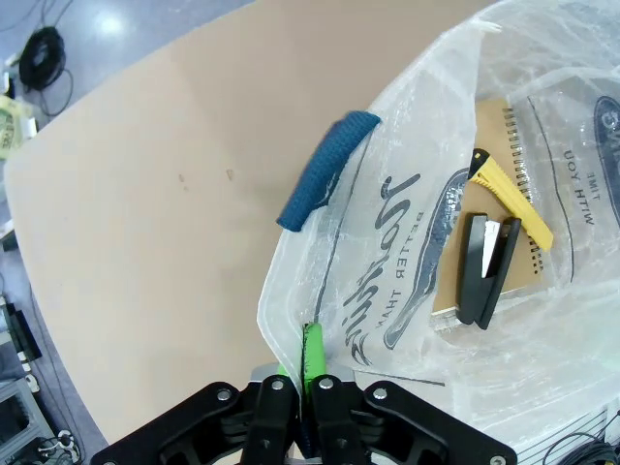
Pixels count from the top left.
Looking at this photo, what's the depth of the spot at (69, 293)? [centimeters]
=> 39 cm
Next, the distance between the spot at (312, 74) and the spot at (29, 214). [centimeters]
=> 41 cm
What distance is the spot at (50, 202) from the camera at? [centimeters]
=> 38 cm
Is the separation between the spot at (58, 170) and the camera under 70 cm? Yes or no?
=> yes
